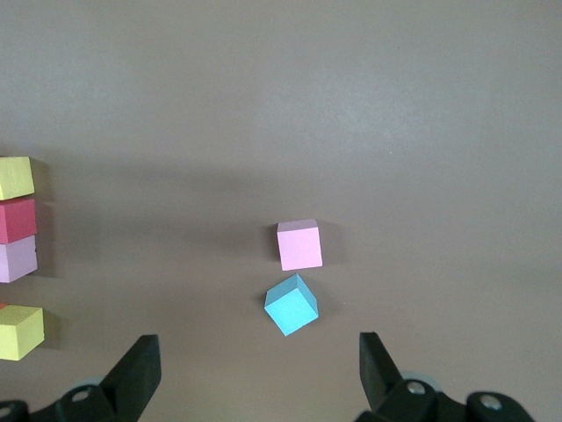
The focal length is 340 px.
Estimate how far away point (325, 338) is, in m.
0.590
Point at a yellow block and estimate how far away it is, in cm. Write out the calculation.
Location: (16, 182)
Edges: (15, 158), (17, 197)
Size in the image = sqrt((17 - 15)^2 + (197 - 158)^2) = 39 px
Real size: about 6.0 cm
Distance from the camera = focal length * real size / size in the image = 340 * 6.0 / 39 = 52.3 cm
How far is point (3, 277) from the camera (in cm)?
52.1
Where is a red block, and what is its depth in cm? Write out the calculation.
Location: (18, 223)
Edges: (18, 198), (18, 239)
Size in the image = 239 - 198 = 41 px
Real size: about 6.4 cm
Distance from the camera = focal length * real size / size in the image = 340 * 6.4 / 41 = 53.1 cm
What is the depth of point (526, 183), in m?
0.525
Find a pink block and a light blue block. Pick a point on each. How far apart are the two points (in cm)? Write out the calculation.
Pink block: pixel (297, 236), depth: about 48.9 cm
Light blue block: pixel (291, 307), depth: about 51.7 cm
Gap across the image: about 10.9 cm
Depth gap = 51.7 - 48.9 = 2.8 cm
Straight-line distance = sqrt(gap across the image^2 + depth gap^2) = sqrt(10.9^2 + 2.8^2) = 11.3 cm
